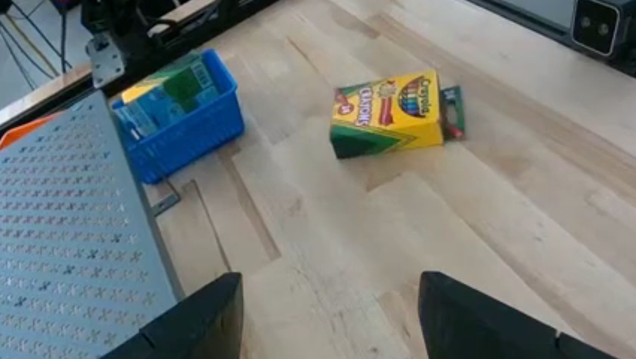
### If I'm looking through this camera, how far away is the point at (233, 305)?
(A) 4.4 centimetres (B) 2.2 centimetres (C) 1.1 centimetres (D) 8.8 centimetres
(D) 8.8 centimetres

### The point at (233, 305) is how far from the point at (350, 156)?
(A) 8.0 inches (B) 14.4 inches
(B) 14.4 inches

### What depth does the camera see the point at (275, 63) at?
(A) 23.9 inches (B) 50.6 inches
(A) 23.9 inches

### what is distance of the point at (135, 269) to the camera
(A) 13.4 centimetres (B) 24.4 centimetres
(B) 24.4 centimetres

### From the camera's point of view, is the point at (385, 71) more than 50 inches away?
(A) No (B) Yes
(A) No

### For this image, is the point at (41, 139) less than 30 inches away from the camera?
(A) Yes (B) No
(A) Yes

